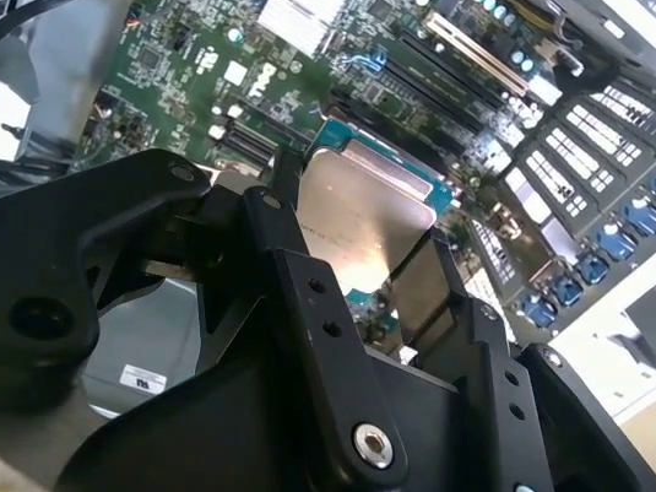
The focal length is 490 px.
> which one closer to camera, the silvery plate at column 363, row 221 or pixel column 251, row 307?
Looks like pixel column 251, row 307.
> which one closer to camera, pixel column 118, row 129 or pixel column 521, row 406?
Looks like pixel column 521, row 406.
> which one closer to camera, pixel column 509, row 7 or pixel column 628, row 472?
Looks like pixel column 628, row 472.
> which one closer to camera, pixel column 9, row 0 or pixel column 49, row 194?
Looks like pixel column 49, row 194.
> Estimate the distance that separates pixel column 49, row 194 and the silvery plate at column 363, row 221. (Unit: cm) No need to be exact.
Looks like 9 cm.
